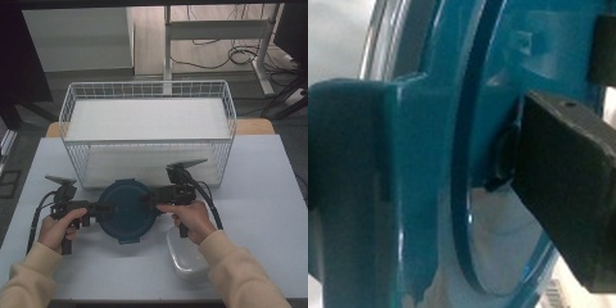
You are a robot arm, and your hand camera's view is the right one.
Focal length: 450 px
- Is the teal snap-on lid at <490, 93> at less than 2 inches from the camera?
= Nope.
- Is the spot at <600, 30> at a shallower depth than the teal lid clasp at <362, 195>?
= Nope.
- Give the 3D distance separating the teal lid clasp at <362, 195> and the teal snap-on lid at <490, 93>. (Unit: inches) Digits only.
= 1.5
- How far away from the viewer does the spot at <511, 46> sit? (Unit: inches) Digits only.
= 4.1
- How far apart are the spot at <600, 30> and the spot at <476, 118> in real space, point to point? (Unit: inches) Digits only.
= 3.4
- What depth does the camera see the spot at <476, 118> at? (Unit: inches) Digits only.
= 3.8
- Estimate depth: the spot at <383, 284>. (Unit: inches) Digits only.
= 3.3
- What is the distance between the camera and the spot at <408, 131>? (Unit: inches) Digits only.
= 2.9
